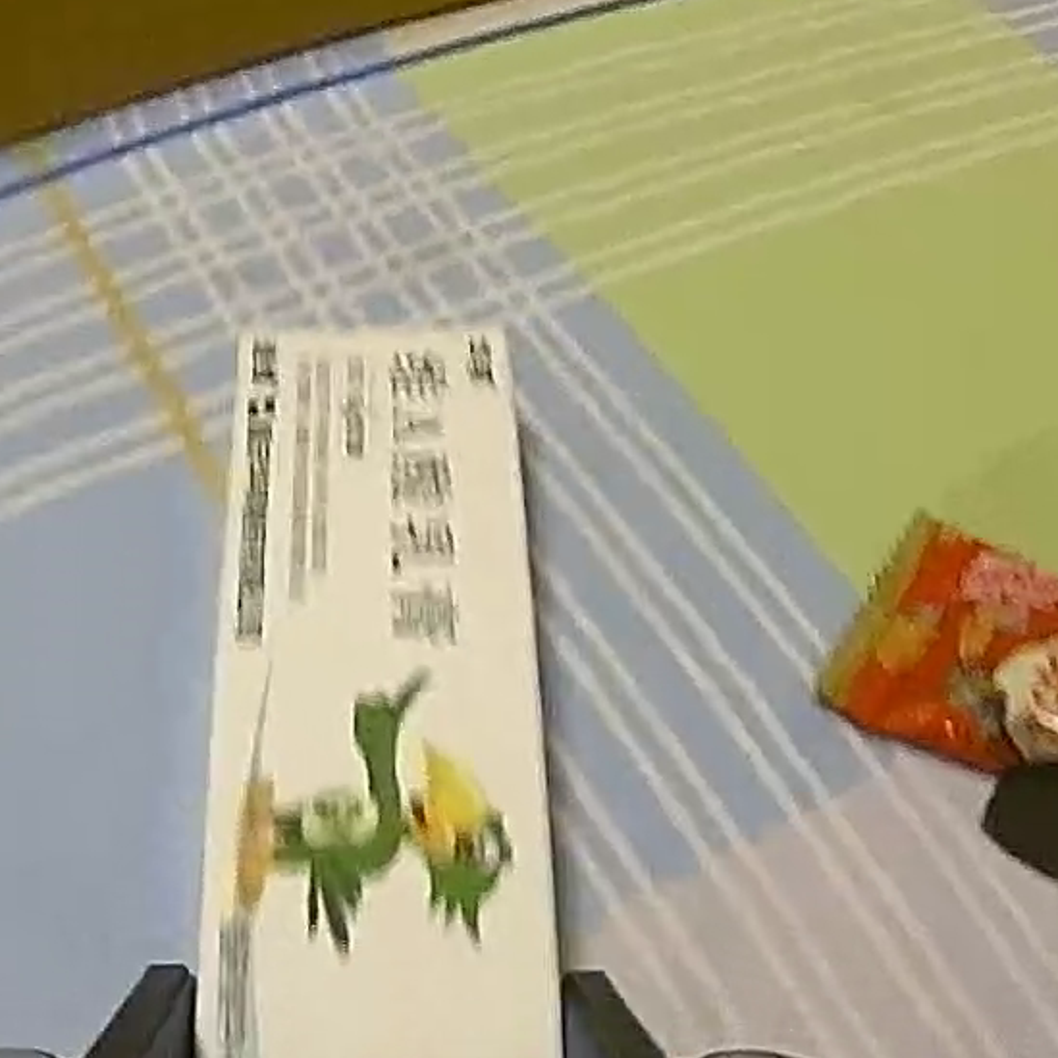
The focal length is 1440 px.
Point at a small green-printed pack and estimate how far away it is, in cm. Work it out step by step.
Location: (382, 937)
Edges: (209, 796), (544, 781)
Size in the image = √((544 − 209)² + (796 − 781)²) = 335 px
Real size ≈ 3.7 cm
Depth = focal length × real size / size in the image = 1440 × 3.7 / 335 = 15.9 cm
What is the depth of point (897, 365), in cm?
23.9
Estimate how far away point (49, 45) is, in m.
0.25
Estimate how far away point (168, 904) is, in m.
0.18
